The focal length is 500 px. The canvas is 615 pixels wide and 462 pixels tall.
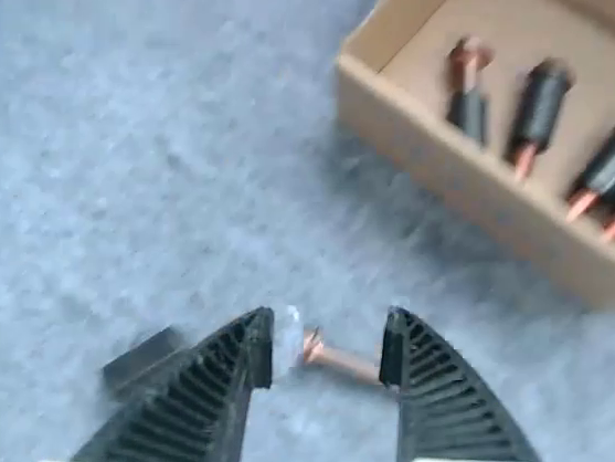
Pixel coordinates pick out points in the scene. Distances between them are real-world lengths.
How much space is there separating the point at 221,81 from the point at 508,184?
15.3 centimetres

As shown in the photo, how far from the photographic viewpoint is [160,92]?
10.16 inches

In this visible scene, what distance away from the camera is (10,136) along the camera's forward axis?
0.256m

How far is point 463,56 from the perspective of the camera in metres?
0.235

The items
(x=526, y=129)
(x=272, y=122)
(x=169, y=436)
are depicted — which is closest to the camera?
(x=169, y=436)

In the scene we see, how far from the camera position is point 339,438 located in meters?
0.210

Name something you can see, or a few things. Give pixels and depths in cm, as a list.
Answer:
- black sleeve [144, 361]: 20.9 cm
- loose copper bolt [342, 361]: 20.9 cm
- box [469, 192]: 21.0 cm

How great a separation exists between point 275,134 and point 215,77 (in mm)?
45

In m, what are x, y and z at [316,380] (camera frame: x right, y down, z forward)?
(0.004, 0.065, 0.217)

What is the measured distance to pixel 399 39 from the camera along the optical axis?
243 millimetres

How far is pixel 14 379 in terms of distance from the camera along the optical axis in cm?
22.5

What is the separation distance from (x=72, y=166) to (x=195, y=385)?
191 mm

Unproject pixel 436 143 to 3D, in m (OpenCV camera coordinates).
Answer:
(0.051, -0.035, 0.195)

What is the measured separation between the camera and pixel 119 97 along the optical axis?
0.258 meters

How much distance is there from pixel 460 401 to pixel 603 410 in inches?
6.13

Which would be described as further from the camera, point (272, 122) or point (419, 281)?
point (272, 122)

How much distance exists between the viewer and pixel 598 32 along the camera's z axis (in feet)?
0.827

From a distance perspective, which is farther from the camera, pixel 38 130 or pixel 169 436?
pixel 38 130
